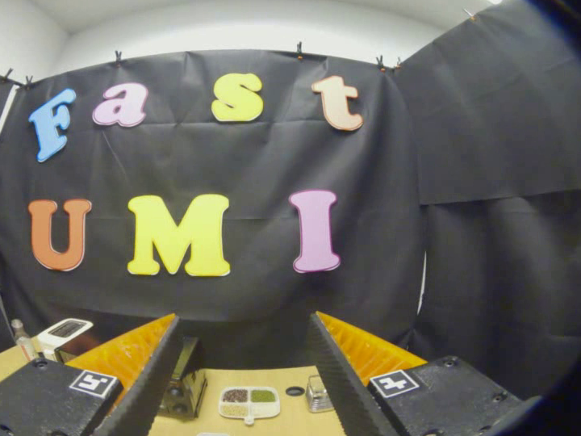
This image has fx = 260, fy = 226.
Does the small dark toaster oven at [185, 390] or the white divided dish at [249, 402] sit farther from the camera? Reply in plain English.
Between the white divided dish at [249, 402] and the small dark toaster oven at [185, 390], the one that lies farther from the camera is the white divided dish.
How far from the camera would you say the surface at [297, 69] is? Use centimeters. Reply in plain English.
Looking through the camera, the surface at [297, 69] is about 88.6cm away.
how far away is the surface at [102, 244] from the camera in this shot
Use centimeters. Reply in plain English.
In camera coordinates, the surface at [102, 244] has a depth of 69.8cm.
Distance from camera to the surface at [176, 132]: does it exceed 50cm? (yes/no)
Yes
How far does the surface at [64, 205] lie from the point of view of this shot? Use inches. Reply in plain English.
The range from the camera to the surface at [64, 205] is 26.3in.
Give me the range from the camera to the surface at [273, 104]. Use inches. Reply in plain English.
The distance between the lens and the surface at [273, 104] is 33.5in.
